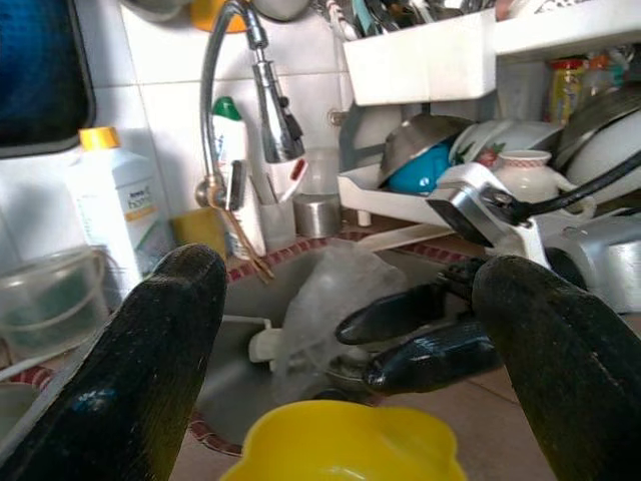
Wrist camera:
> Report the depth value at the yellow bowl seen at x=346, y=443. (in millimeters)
235
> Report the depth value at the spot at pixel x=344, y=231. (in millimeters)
732
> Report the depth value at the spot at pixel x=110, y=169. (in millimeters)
449
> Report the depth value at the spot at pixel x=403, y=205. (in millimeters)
626
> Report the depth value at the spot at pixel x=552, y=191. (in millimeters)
520
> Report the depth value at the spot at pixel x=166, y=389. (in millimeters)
68
